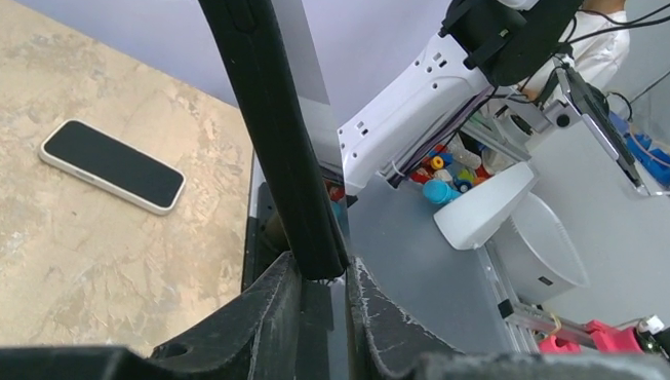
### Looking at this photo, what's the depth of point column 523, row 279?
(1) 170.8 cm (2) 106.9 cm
2

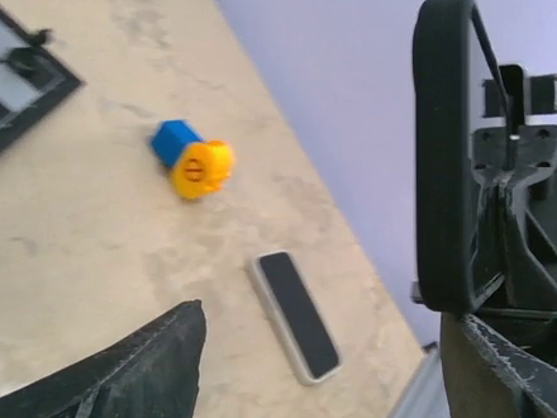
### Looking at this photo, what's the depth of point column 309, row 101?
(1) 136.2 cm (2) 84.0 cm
2

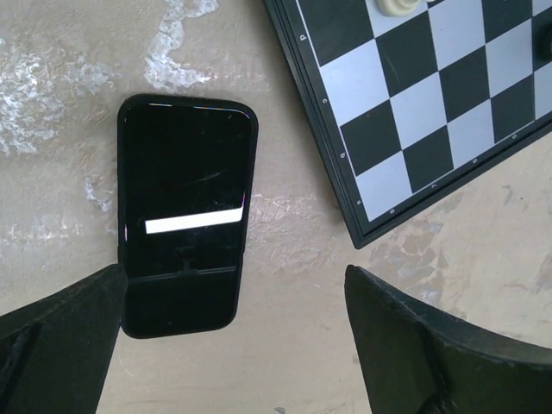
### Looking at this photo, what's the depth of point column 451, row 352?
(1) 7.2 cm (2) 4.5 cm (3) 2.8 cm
1

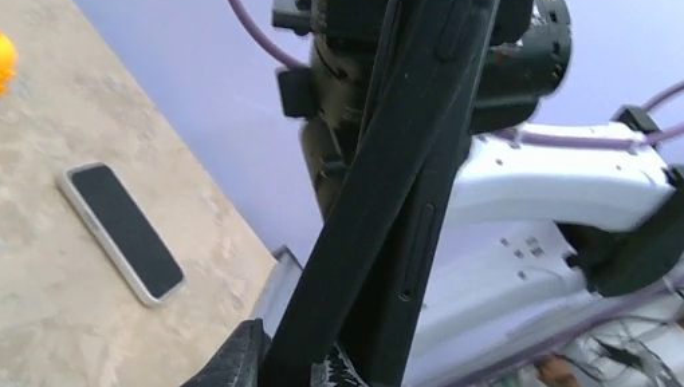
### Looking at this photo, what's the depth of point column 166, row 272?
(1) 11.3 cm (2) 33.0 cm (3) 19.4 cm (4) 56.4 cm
4

